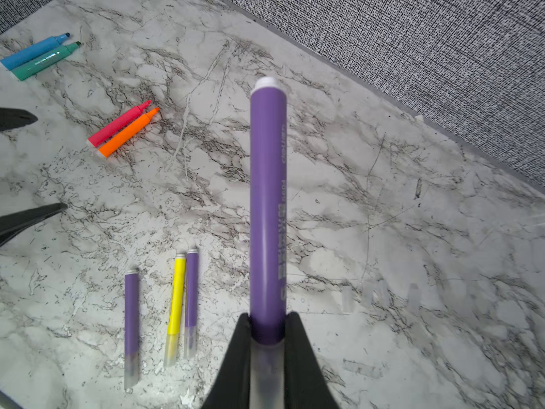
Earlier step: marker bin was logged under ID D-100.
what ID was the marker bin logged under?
D-100
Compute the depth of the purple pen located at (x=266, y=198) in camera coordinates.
around 8.7 cm
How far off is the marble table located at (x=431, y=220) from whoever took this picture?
around 42.9 cm
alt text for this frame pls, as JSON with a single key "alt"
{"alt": "Gripper holding a marker above a marble-patterned surface with more colored markers lying on it"}
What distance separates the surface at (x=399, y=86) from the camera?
around 49.4 cm
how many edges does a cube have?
12 edges
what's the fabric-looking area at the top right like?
grey, speckled woven texture
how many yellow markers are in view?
just one
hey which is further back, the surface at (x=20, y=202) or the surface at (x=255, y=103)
the surface at (x=20, y=202)
